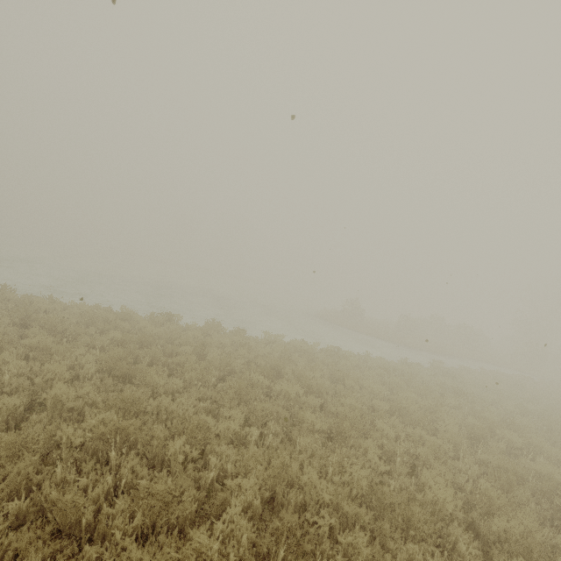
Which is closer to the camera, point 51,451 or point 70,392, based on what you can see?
point 51,451

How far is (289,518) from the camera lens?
3623 millimetres

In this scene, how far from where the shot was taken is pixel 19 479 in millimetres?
3523

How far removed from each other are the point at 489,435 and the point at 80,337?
41.6ft

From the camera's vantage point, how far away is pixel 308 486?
14.5ft

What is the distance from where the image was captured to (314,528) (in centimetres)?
397

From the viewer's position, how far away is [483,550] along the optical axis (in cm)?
461

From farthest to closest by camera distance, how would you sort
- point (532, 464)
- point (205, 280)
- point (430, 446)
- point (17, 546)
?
point (205, 280), point (532, 464), point (430, 446), point (17, 546)

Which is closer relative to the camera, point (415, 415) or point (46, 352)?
point (46, 352)

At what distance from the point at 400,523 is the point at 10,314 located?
11.3 metres

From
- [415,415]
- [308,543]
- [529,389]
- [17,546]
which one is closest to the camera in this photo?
[17,546]

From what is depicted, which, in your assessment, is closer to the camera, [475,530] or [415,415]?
[475,530]

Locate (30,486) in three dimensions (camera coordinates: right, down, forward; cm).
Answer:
(-329, 270, 369)

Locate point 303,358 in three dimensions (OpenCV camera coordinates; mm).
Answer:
(976, 3297, 11789)

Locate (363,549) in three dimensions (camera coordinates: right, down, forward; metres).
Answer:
(1.01, 3.27, 3.42)

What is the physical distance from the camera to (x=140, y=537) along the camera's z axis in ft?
11.5

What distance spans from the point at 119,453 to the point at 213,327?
8475mm

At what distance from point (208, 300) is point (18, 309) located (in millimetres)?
16003

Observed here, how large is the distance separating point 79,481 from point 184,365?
4.59 meters

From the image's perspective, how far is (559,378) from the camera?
82.9 ft

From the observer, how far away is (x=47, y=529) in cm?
306
